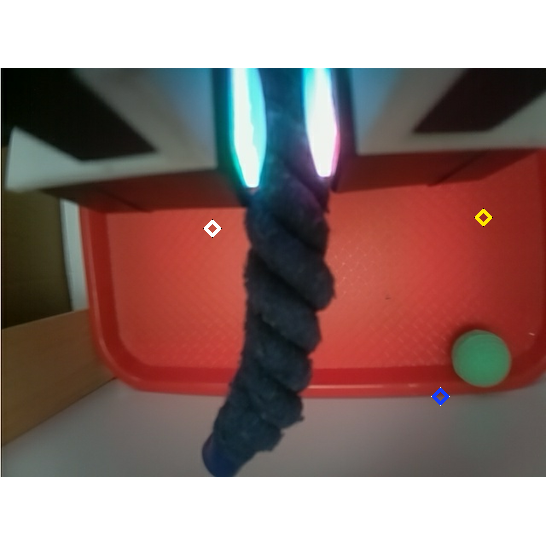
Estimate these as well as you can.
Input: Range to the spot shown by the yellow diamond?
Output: 20.7 cm
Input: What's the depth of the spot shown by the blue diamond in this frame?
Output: 21.0 cm
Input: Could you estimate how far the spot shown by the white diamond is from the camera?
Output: 24.3 cm
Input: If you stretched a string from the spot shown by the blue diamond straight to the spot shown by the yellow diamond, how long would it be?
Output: 14.2 cm
